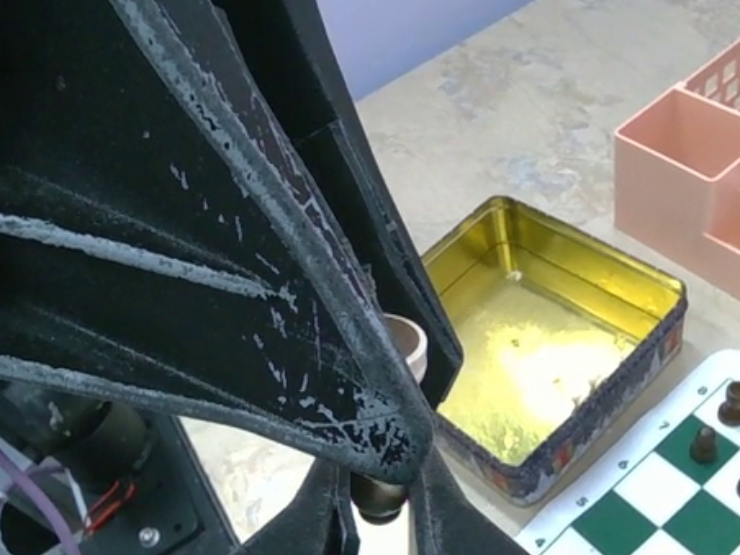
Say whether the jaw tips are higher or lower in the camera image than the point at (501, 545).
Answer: higher
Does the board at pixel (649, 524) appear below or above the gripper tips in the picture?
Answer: below
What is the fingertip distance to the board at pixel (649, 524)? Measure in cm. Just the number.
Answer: 31.8
